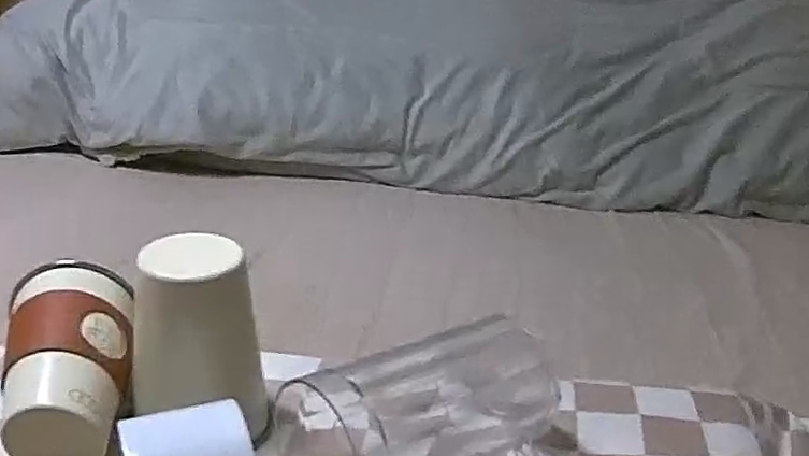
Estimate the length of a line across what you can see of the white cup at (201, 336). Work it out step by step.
Real span ≈ 6.4 cm
Edges: (134, 336), (257, 337)
Span in pixels = √((257 - 134)² + (337 - 336)²) = 123 px
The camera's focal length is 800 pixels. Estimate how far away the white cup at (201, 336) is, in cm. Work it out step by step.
Distance = focal length × real span / span in pixels = 800 × 6.4 / 123 = 41.6 cm
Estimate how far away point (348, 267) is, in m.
0.800
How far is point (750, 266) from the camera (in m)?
0.803
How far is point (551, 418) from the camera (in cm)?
40.1
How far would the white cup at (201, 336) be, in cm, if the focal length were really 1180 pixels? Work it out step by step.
Distance = focal length × real span / span in pixels = 1180 × 6.4 / 123 = 61.4 cm
